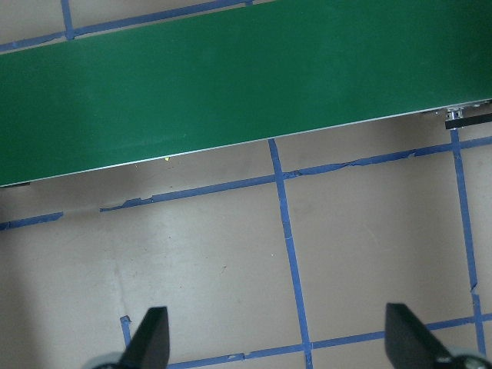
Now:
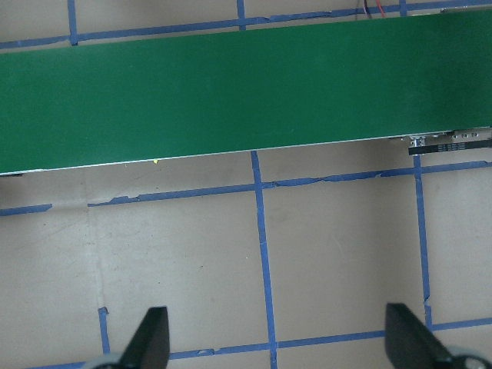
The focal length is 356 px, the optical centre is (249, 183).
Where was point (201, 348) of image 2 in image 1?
[231, 353]
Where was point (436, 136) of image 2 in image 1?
[477, 105]
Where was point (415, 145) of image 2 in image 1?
[452, 118]
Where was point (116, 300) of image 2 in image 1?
[137, 308]
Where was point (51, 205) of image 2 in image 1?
[62, 213]
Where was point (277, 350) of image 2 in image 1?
[312, 351]
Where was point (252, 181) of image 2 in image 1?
[272, 172]
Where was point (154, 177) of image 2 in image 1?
[166, 176]
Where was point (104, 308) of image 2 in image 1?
[126, 317]
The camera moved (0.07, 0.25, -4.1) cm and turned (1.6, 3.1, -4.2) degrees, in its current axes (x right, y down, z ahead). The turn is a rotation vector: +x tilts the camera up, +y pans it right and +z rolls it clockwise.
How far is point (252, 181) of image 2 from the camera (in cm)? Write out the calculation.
Match in image 1: (272, 172)
Lens distortion: small
Without the rotation = (272, 172) rotated by (-1.6, -3.1, 4.2) degrees = (253, 183)
Parallax in y = 183 − 181 = 2 px, too small to triangulate
Depth by eye ≈ 52.7 cm
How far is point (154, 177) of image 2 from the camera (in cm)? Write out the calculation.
Match in image 1: (166, 176)
Lens distortion: small
Without the rotation = (166, 176) rotated by (-1.6, -3.1, 4.2) degrees = (146, 179)
Parallax in x = 146 − 154 = -8 px, too small to triangulate
Depth by eye ≈ 52.3 cm
